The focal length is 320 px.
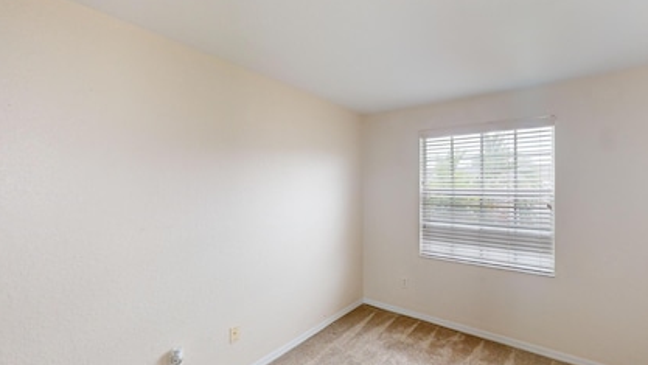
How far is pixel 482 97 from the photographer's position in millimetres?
2626

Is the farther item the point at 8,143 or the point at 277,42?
the point at 277,42

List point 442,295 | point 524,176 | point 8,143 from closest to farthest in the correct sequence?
point 8,143 < point 524,176 < point 442,295

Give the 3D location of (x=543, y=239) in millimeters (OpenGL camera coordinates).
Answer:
(1778, -465, -2292)

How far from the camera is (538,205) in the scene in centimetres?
233

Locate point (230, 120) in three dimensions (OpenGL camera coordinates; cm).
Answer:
(-58, 42, -235)

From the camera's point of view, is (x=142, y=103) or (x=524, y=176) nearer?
(x=142, y=103)

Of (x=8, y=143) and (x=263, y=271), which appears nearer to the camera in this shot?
(x=8, y=143)

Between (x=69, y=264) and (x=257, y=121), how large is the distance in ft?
4.35

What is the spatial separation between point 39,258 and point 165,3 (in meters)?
1.28

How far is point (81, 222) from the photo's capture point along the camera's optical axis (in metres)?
1.78

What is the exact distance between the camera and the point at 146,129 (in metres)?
1.98

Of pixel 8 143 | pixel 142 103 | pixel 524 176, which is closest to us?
pixel 8 143

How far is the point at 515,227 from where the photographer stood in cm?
246

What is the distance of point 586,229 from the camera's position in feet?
6.77

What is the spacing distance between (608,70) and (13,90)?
3289 mm

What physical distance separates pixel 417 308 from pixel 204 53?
2.80 meters

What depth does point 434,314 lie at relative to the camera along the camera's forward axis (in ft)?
9.66

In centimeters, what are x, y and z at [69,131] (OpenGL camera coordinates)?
(-113, 23, -175)

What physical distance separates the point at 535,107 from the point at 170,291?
2850mm

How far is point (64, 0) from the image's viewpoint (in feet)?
5.68

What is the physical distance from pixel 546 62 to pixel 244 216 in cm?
231

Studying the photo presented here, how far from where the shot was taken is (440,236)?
2955mm
